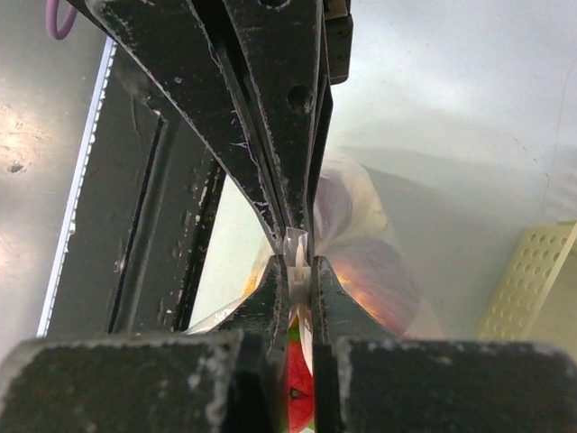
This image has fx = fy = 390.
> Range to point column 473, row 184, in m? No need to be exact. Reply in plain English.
From the lens, point column 473, row 184 is about 0.37 metres away.
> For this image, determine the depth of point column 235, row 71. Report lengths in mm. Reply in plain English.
The distance between the lens and point column 235, row 71 is 104 millimetres.
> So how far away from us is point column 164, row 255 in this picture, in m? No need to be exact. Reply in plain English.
The distance from the camera to point column 164, row 255 is 0.39 metres.
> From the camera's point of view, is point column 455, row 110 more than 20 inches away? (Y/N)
N.
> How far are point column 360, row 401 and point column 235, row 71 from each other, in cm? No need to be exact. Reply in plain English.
Going straight from point column 360, row 401 to point column 235, row 71 covers 9 centimetres.
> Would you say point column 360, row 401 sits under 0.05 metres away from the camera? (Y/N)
Y.
